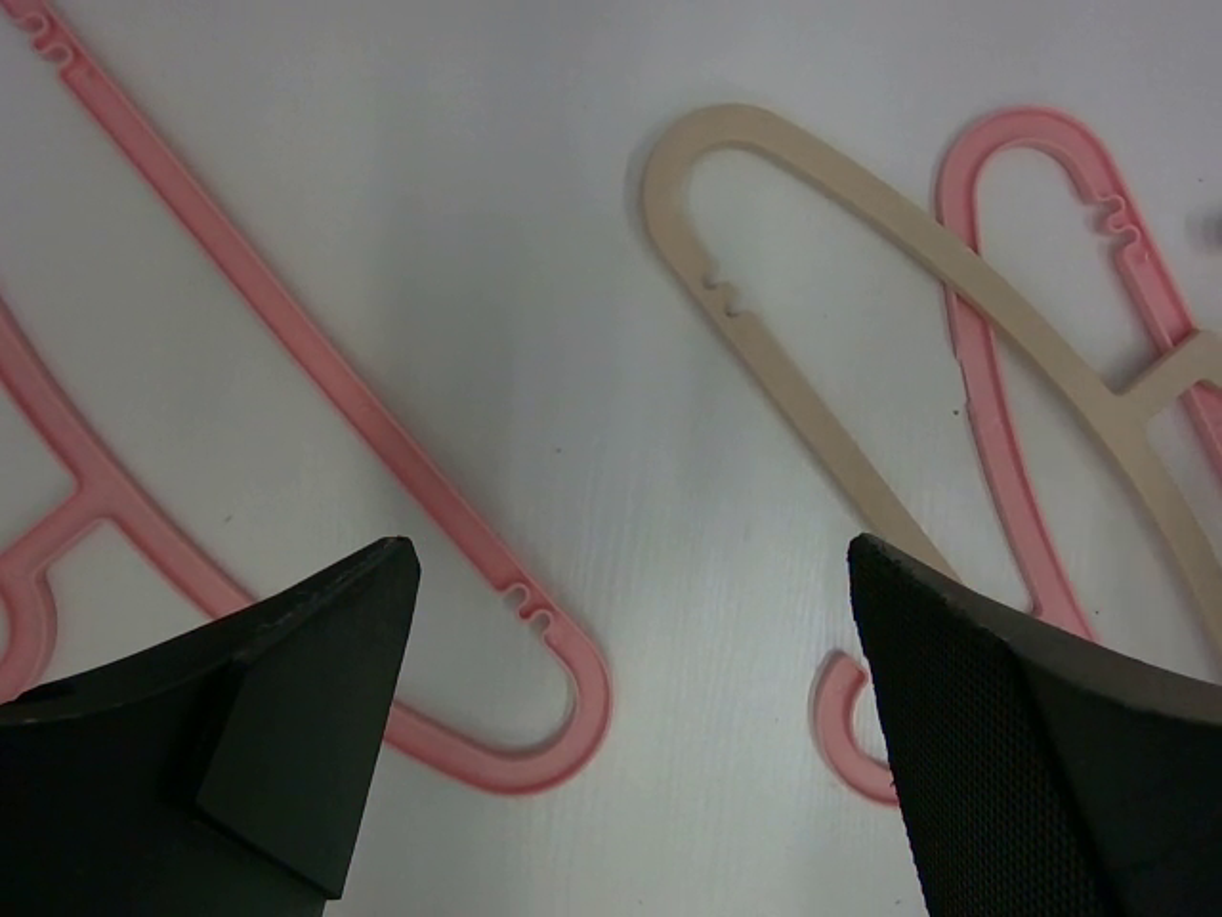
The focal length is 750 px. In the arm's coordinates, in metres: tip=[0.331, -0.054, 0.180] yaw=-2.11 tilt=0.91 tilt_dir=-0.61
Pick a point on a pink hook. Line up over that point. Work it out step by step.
Pink hook: pixel (107, 495)
Spot straight below the gripper: (595, 520)
Error right in the image ~ -0.196 m
Error up in the image ~ 0.010 m
Image right, in the arm's axes = (cos(yaw), sin(yaw)) = (cos(-2.11), sin(-2.11)) = (-0.513, -0.858)
Image up, in the arm's axes = (-sin(yaw), cos(yaw)) = (0.858, -0.513)
Move = error right * image right + error up * image up = -0.196 * (-0.513, -0.858) + 0.010 * (0.858, -0.513) = (0.109, 0.163) m
New position = tip + move = (0.331, -0.054) + (0.109, 0.163) = (0.440, 0.109) m
Distance to move = sqrt(0.109**2 + 0.163**2) = 0.196 m
Already lined up (within 0.02 m)? 0.196 >= 0.02, so no
